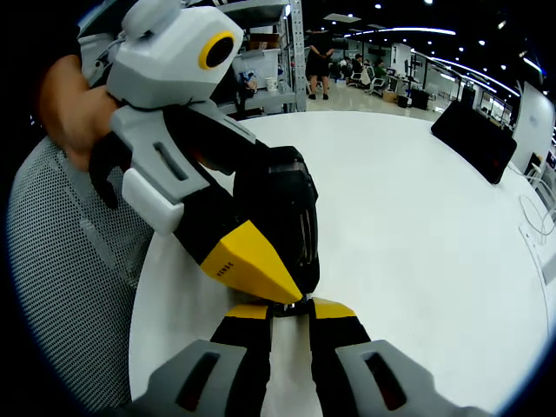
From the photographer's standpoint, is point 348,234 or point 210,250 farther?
point 348,234

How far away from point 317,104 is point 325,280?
11.886 feet

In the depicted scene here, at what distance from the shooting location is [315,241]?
96 millimetres

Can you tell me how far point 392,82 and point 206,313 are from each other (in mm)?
5482

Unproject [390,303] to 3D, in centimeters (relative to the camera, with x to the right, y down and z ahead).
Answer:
(8.0, 6.9, 11.1)

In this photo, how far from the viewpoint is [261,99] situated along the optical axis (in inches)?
30.90

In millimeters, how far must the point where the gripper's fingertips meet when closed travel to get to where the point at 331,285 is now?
32

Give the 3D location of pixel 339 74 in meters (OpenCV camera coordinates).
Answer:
(1.538, -3.946, 3.982)

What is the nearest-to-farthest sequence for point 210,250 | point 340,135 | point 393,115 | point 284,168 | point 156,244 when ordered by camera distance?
point 210,250
point 284,168
point 156,244
point 340,135
point 393,115

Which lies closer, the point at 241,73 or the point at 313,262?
the point at 313,262

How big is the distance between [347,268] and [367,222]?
2.13 inches

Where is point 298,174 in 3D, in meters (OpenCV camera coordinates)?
(0.007, -0.019, 0.090)

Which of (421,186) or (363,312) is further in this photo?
(421,186)

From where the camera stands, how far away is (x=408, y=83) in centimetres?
311.0

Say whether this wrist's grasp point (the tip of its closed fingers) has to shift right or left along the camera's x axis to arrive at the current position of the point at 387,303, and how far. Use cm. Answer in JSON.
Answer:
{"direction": "right", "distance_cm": 7.4}

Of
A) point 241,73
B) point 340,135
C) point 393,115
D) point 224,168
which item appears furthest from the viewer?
point 241,73

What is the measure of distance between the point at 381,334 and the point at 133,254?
0.262m

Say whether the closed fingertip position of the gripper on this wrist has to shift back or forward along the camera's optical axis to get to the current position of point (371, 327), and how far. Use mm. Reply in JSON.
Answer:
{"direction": "back", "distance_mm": 23}

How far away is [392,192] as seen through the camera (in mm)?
192

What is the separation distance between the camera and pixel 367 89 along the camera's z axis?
3.777m

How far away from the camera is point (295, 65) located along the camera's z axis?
66.4 cm

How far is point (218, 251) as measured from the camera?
0.070 meters

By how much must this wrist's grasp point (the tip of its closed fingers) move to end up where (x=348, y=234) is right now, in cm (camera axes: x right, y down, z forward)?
(5.3, -4.2, 3.3)

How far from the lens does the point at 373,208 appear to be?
7.02 inches

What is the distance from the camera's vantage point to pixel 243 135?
0.135 metres

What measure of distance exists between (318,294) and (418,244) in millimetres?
109

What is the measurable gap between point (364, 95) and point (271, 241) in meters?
5.087
